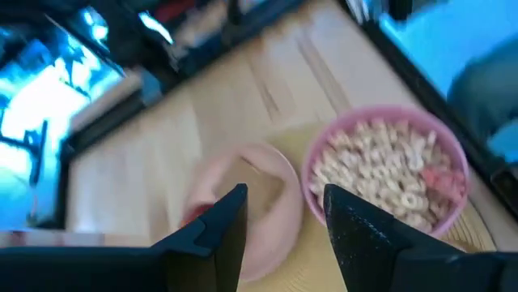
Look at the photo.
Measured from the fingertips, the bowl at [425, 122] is 224 mm away.
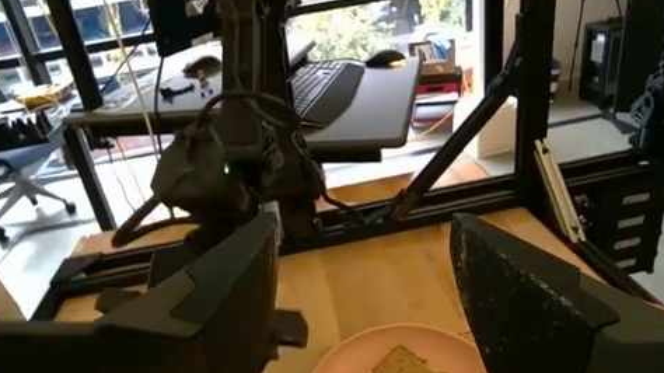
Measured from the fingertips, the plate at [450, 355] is 413 mm away.
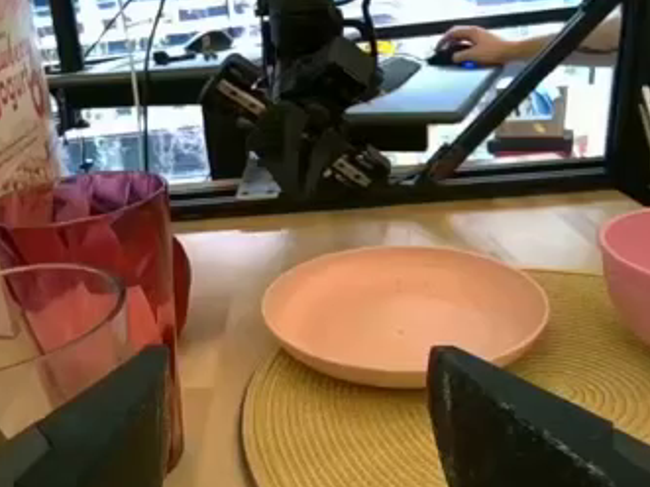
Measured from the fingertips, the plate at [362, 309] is 396 mm away.
